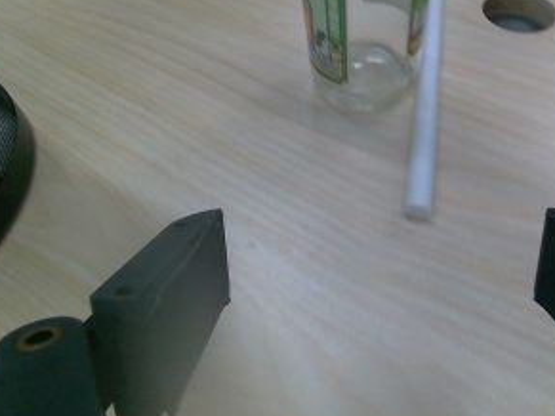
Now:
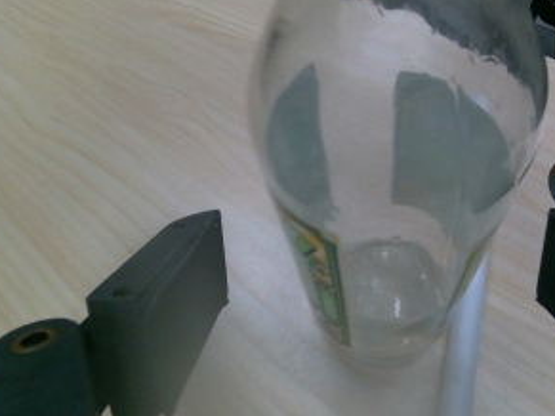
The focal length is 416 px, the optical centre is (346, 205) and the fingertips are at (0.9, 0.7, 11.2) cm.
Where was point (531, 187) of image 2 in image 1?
[465, 10]
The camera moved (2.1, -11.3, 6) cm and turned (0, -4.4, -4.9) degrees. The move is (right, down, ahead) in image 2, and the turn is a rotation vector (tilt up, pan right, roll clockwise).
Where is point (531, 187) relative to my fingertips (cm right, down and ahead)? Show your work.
In image 1: (465, 10)
Lens distortion: small
Without the rotation = (465, 10) rotated by (0, 4.4, 4.9) degrees = (517, 17)
Shift in y = 17 - 187 = -170 px
Pixels from centre = 17 - 205 = -188 px
Depth = (focal length * move down - pixels from centre * move ahead) / shift = (416 * (-11.3) - (-188) * 6) / (-170) = (-4700.8 - (-1128)) / (-170) = -3572.8 / (-170) = 21.0 cm
Right of the camera = (x - centre x) * depth / focal length = (531 - 346) * 21.0 / 416 = 9.3 cm
Down from the camera = (y - centre y) * depth / focal length = (187 - 205) * 21.0 / 416 = -0.9 cm
Offset = (right, down, depth) - fingertips = (9.3, -0.9, 21.0) - (0.9, 0.7, 11.2) = (8.4, -1.6, 9.8) cm
Between the fingers? no
